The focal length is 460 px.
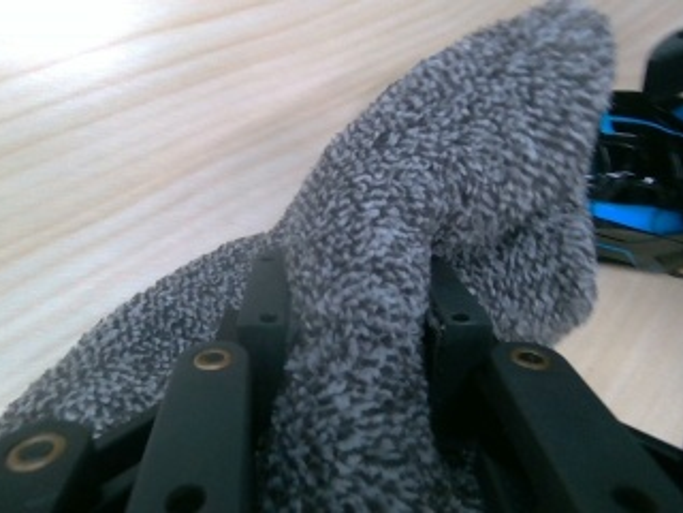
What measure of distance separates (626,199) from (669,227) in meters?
0.017

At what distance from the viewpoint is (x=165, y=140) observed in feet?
0.444

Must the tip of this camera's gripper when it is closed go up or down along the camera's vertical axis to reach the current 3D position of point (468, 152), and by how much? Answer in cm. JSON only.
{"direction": "up", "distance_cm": 2.4}

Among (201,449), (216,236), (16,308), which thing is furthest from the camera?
(216,236)

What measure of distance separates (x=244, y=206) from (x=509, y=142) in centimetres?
8.0

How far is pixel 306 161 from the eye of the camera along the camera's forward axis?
0.149 m

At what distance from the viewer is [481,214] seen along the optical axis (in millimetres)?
77

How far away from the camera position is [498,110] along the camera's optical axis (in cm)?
8.0

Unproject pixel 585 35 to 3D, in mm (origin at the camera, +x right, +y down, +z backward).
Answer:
(44, -40, -88)

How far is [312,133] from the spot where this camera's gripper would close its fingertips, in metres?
0.064

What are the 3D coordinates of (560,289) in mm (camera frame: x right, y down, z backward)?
(43, 7, -95)

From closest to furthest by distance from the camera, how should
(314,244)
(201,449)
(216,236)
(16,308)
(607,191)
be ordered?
(201,449), (314,244), (16,308), (216,236), (607,191)

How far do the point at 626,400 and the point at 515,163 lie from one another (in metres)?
0.112

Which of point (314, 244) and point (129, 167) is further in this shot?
point (129, 167)

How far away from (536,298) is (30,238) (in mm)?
119

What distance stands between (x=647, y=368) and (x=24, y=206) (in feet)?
0.637

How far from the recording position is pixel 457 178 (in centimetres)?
7.5

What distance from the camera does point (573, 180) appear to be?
0.082 meters

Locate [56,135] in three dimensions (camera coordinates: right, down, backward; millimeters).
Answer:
(-81, -34, -124)

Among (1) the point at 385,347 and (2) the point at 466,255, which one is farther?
(2) the point at 466,255

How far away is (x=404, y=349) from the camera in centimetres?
6.2

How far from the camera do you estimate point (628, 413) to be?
149 millimetres

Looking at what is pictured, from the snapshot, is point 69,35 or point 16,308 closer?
point 16,308

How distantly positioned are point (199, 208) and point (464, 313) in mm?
88

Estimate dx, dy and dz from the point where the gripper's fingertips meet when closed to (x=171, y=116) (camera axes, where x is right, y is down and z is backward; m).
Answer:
(-0.052, -0.051, -0.025)

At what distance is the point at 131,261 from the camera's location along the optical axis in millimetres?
117

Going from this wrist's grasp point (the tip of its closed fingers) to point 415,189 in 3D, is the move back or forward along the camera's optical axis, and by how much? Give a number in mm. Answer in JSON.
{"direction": "back", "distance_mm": 41}
